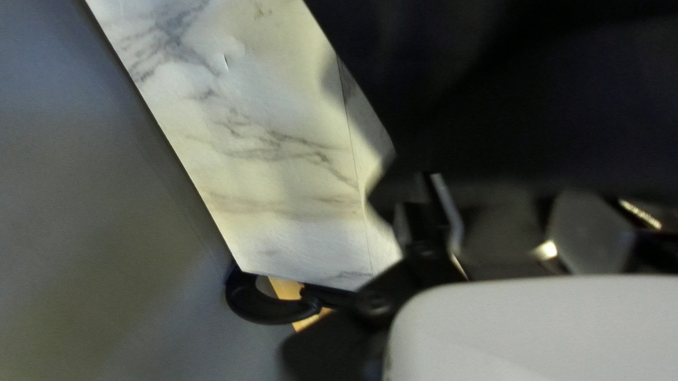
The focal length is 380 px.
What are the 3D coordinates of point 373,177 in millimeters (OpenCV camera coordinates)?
(24, -16, 273)

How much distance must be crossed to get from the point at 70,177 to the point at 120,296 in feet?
0.34

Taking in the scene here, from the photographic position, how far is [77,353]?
0.896 ft

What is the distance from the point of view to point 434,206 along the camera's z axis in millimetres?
124

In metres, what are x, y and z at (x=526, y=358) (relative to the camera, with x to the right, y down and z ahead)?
(0.030, 0.026, 0.062)

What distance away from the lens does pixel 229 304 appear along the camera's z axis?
436 millimetres

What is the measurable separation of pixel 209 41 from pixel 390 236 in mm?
196

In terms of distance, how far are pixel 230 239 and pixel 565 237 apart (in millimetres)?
323

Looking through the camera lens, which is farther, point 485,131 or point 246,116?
point 246,116

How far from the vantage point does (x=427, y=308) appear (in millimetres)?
73

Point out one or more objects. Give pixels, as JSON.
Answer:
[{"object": "black ring", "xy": [261, 303]}]

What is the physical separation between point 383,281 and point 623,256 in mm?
75

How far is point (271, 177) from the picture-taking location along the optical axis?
30.7 centimetres

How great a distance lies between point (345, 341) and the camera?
0.298 feet

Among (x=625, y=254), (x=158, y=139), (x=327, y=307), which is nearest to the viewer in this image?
(x=625, y=254)

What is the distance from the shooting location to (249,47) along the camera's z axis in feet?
0.74

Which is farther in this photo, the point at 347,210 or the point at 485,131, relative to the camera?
the point at 347,210

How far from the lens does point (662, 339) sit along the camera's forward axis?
0.212ft
